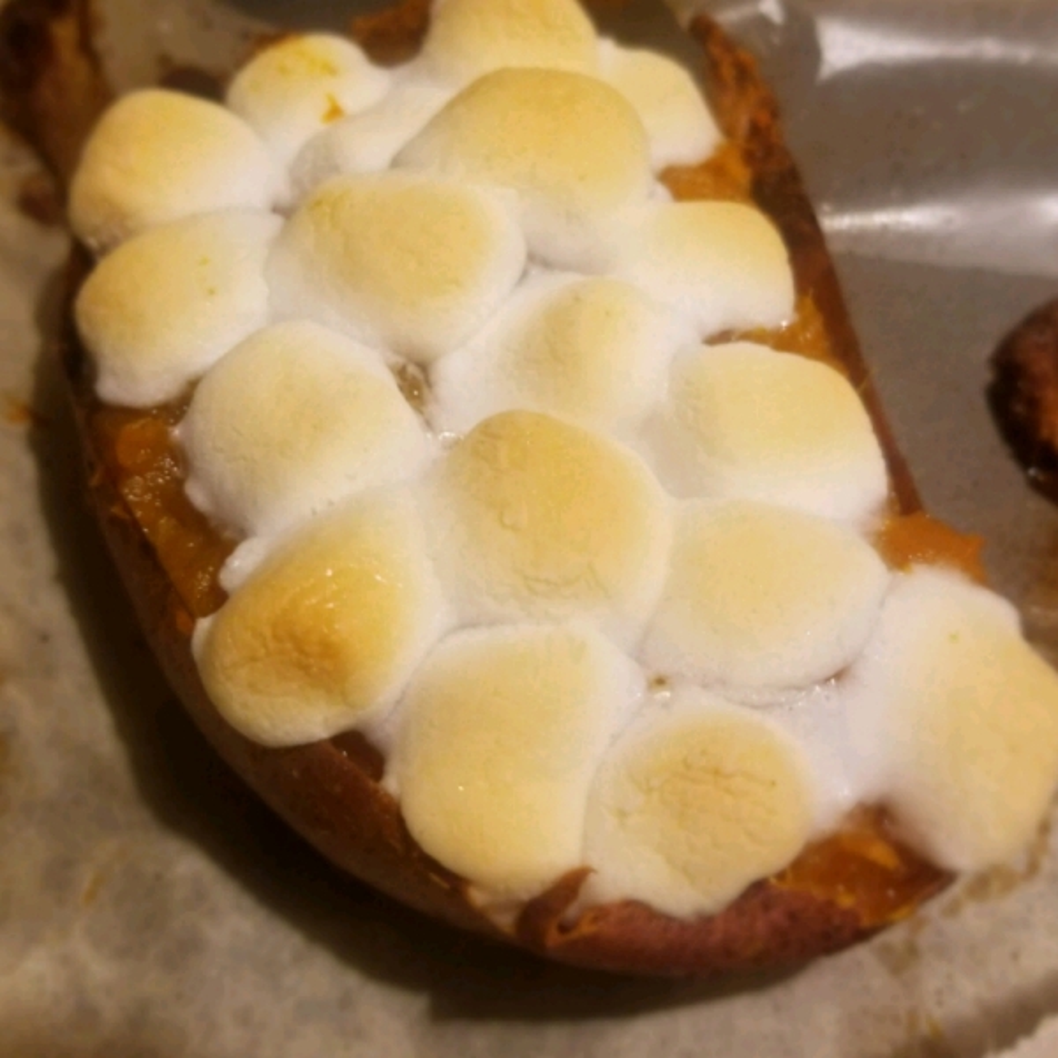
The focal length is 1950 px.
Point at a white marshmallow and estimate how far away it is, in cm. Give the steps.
Position in the image: (508, 750)
Opposite edges: (462, 873), (554, 630)
Apparent size = √((554 − 462)² + (873 − 630)²) = 260 px
Physical size ≈ 2.0 cm
Distance from the camera = focal length × physical size / apparent size = 1950 × 2.0 / 260 = 15.0 cm
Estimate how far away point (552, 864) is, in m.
0.149
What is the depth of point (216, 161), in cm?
17.9
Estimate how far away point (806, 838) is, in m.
0.153
